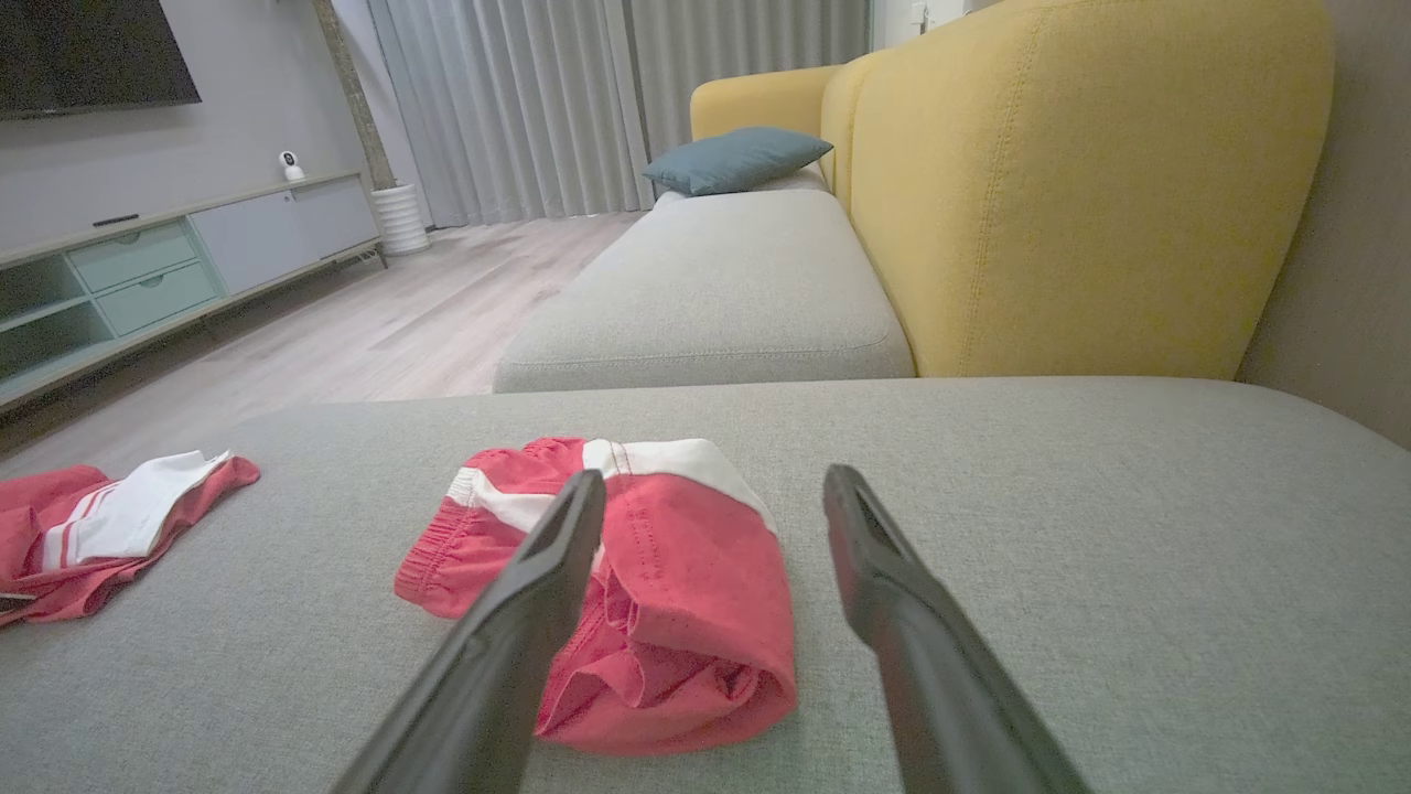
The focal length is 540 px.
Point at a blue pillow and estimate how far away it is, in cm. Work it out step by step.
Position in the image: (732, 161)
Edge pixels: (658, 183), (817, 138)
Apparent size = sqrt((817 - 658)**2 + (183 - 138)**2) = 165 px
True size ~ 52.3 cm
Distance = focal length * true size / apparent size = 540 * 52.3 / 165 = 171.2 cm
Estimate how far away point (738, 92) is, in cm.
255.6
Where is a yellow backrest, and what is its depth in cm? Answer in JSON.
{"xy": [1085, 147], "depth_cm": 45.7}
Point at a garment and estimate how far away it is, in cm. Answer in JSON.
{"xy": [674, 665], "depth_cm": 20.2}
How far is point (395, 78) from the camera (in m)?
3.459
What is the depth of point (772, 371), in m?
0.663
